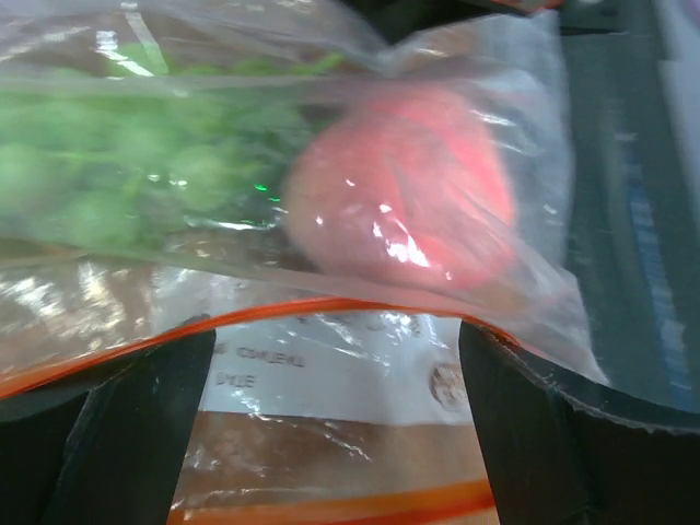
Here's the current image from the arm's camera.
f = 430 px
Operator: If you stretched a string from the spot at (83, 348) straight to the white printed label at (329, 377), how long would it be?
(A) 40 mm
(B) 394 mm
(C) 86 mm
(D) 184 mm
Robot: (C) 86 mm
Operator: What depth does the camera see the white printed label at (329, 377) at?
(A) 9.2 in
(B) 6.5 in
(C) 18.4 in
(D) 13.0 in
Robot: (B) 6.5 in
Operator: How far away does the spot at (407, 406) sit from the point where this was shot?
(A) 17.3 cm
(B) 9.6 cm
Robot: (A) 17.3 cm
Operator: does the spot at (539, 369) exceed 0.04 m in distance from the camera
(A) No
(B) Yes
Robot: (B) Yes
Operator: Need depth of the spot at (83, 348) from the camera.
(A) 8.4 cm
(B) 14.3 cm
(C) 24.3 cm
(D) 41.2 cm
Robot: (B) 14.3 cm
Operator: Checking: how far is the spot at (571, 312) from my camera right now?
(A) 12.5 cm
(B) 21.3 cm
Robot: (B) 21.3 cm
